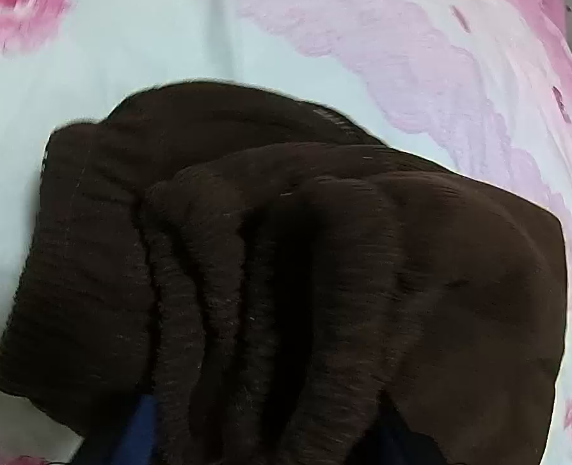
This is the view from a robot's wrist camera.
the point at 354,27 depth estimate (centimeters): 26
the point at 257,259 depth estimate (centimeters): 10
the point at 194,120 depth estimate (centimeters): 14
the point at 429,223 depth estimate (centimeters): 11
